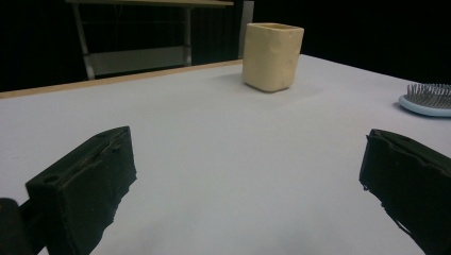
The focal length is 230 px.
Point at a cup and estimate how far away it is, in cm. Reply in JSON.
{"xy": [272, 39], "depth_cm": 38.2}
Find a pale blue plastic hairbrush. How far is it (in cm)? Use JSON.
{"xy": [427, 100], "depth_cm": 40.9}
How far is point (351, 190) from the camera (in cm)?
21.8
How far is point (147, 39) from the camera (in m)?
1.881
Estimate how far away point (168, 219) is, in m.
0.179
